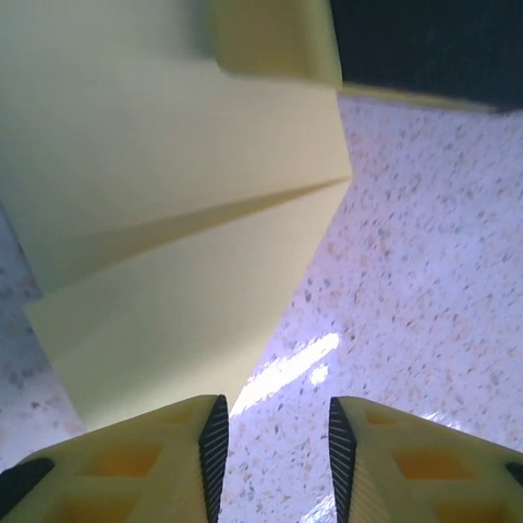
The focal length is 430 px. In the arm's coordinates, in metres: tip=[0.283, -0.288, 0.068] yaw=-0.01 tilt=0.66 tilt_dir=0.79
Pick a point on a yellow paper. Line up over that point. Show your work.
Yellow paper: pixel (113, 131)
Where the gripper would land: (199, 359)
Offset right in the image: about -0.028 m
Offset up in the image: about 0.073 m
Image right, in the arm's axes = (cos(yaw), sin(yaw)) = (cos(-0.01), sin(-0.01)) = (1.000, -0.010)
Image up, in the arm's axes = (-sin(yaw), cos(yaw)) = (0.010, 1.000)
Move = offset right * image right + offset up * image up = -0.028 * (1.000, -0.010) + 0.073 * (0.010, 1.000) = (-0.027, 0.073) m
Goal = tip + move = (0.283, -0.288) + (-0.027, 0.073) = (0.256, -0.215) m
Length of the move = sqrt((-0.027)^2 + 0.073^2) = 0.078 m
Lined up already (within 0.02 m)? 0.078 >= 0.02, so no
